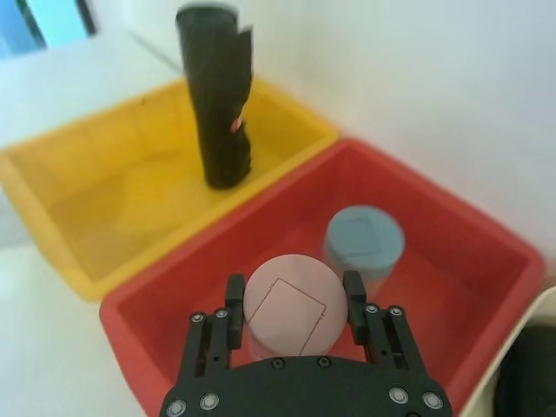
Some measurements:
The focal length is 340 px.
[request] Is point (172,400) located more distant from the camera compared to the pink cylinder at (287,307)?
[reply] No.
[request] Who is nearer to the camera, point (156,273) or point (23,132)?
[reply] Point (156,273).
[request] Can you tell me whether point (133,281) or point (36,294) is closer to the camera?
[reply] Point (133,281).
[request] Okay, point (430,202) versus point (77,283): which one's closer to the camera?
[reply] Point (77,283).
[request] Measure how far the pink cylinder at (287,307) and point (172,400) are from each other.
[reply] 0.064 m.
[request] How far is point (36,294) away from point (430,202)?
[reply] 0.387 m.
